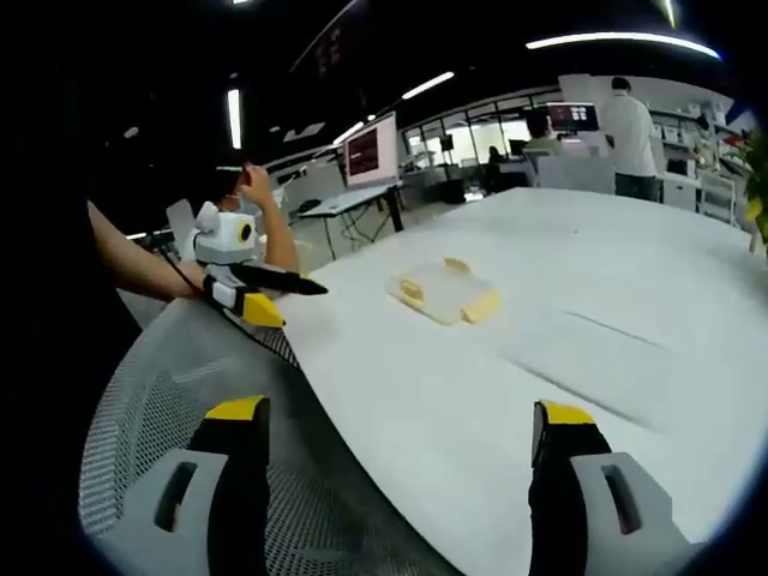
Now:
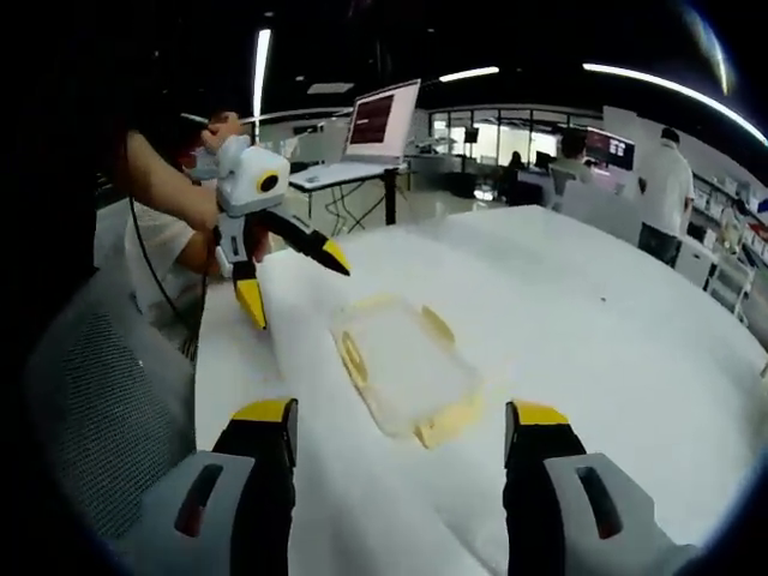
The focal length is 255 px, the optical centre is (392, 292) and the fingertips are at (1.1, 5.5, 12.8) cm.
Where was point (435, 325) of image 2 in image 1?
[455, 267]
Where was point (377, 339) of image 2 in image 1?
[423, 279]
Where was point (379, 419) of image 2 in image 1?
[437, 318]
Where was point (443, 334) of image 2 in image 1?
[462, 268]
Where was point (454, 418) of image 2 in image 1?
[484, 305]
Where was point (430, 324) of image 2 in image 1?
[452, 268]
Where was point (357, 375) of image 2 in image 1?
[415, 301]
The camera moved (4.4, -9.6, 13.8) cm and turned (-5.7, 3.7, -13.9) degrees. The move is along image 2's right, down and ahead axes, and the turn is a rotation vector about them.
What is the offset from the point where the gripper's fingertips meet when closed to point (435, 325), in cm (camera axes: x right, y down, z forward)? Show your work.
Match in image 1: (455, 267)
Lens distortion: small
With the camera's turn undone = (455, 267) rotated by (5.7, -3.7, 13.9) degrees = (446, 256)
Parallax in y = 256 - 325 = -69 px
Pixels from centre = 256 - 292 = -36 px
Depth = (focal length * move down - pixels from centre * move ahead) / parallax = (255 * (-9.6) - (-36) * 13.8) / (-69) = (-2448 - (-496.8)) / (-69) = -1951.2 / (-69) = 28.3 cm
Right of the camera = (x - centre x) * depth / focal length = (435 - 392) * 28.3 / 255 = 4.8 cm
Down from the camera = (y - centre y) * depth / focal length = (325 - 292) * 28.3 / 255 = 3.7 cm
Offset = (right, down, depth) - fingertips = (4.8, 3.7, 28.3) - (1.1, 5.5, 12.8) = (3.7, -1.8, 15.5) cm
Would the fingertips close on that exact spot? no
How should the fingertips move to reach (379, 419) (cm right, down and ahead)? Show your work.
Match in image 1: (437, 318)
Lens distortion: too large to triangulate
Depth: about 19.9 cm
Right of the camera: about -1.1 cm
Down from the camera: about 10.9 cm
Offset = (right, down, depth) - fingertips = (-1.1, 10.9, 19.9) - (1.1, 5.5, 12.8) = (-2.2, 5.4, 7.1) cm
Would the fingertips close on that exact spot? no
